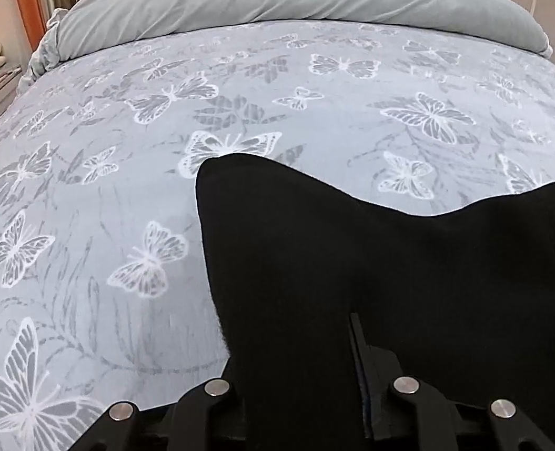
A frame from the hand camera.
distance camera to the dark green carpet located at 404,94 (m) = not found
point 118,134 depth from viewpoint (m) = 0.42
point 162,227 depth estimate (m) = 0.29
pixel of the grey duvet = 291,9
